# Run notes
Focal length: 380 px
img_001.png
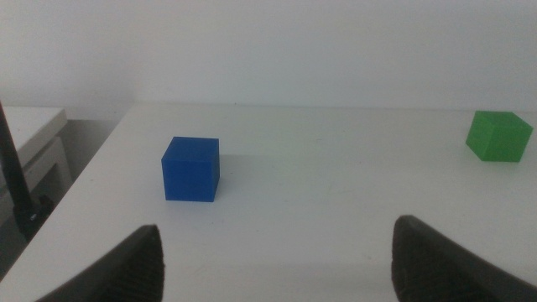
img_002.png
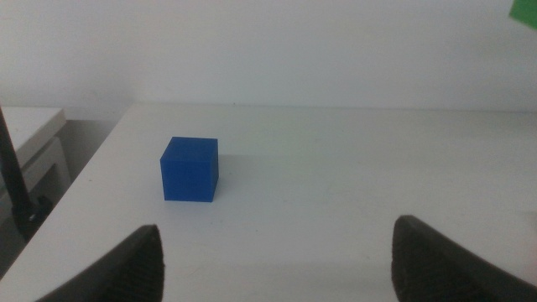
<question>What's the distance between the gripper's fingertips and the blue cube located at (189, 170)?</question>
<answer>~28.4 cm.</answer>
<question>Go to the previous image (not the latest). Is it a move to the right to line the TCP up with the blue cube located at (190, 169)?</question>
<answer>No.</answer>
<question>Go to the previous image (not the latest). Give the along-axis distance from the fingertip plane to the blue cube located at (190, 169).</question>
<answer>~25.5 cm.</answer>
